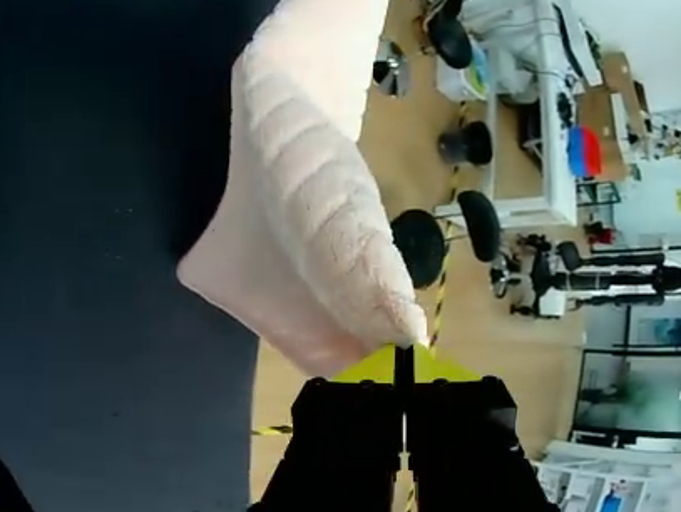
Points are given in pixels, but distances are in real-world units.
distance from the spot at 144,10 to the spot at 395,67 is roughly 1.6 metres
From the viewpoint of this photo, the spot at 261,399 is 1.2 metres away.
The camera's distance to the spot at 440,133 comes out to 1.9 metres.
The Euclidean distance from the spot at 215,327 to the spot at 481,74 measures 2.1 metres.
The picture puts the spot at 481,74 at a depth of 1.8 metres.
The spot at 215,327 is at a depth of 0.5 metres.
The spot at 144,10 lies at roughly 0.4 metres from the camera.
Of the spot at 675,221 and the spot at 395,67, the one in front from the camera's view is the spot at 395,67.
